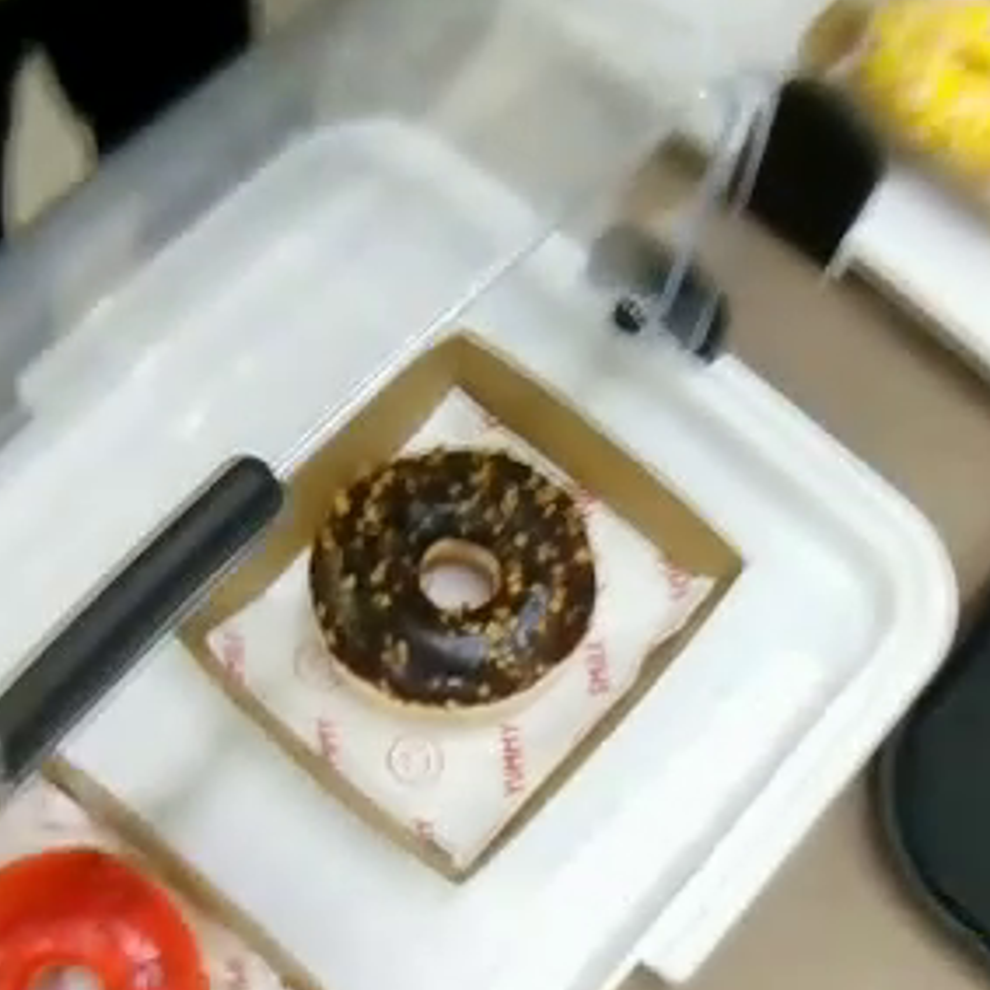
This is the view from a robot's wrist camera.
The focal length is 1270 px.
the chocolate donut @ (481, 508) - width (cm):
9.0
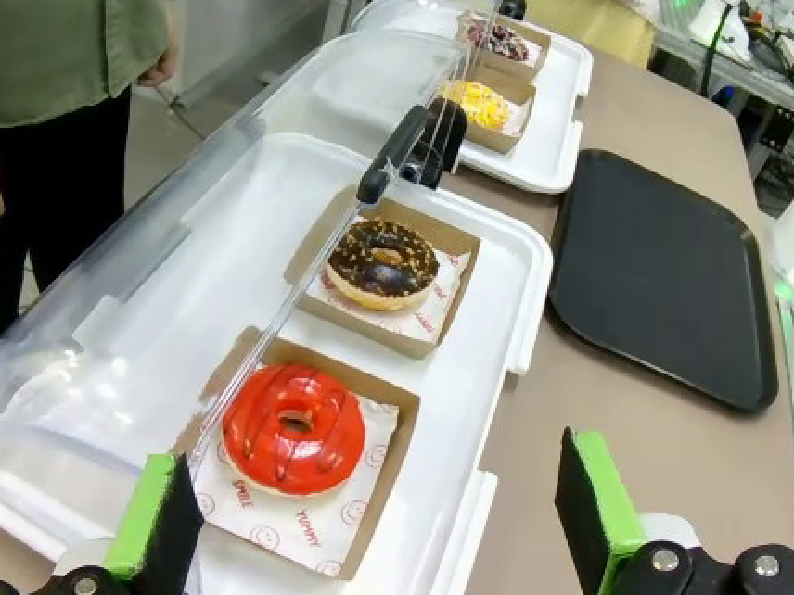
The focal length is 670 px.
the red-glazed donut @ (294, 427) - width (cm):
8.9
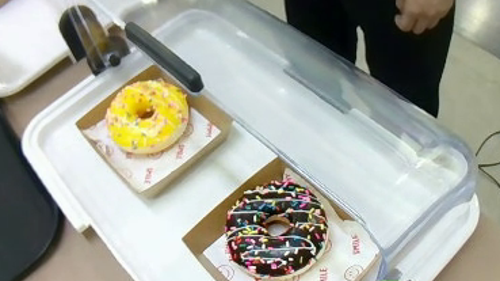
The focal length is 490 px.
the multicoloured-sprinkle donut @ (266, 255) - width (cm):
8.8
